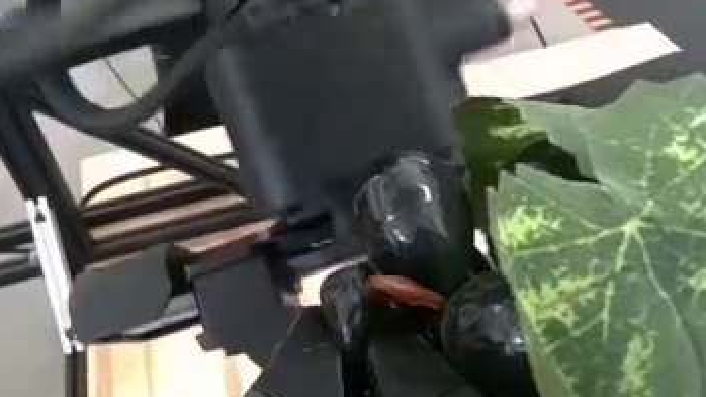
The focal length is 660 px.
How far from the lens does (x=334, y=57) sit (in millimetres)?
137

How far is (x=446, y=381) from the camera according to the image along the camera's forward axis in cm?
7.8

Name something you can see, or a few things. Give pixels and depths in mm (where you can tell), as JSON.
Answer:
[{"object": "large green leaf", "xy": [622, 240], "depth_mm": 88}, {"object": "brown stem", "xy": [387, 292]}]

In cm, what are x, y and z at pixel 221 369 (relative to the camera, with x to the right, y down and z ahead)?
(-12.1, 15.6, 58.1)

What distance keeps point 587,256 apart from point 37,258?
2.207 ft

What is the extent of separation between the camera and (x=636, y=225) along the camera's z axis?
0.09m

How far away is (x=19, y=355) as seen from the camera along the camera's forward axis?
1.53m

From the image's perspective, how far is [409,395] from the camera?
72 mm

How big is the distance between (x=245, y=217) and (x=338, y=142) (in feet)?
1.91

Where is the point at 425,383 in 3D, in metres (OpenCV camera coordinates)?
(0.008, 0.021, 0.077)

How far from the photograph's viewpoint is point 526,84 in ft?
2.85

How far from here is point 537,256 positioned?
89 mm

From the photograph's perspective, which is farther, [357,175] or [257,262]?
[257,262]

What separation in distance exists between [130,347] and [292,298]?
0.47 m

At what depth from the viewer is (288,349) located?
0.09m

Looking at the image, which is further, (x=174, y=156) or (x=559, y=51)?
(x=559, y=51)

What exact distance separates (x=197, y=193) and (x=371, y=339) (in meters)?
0.67
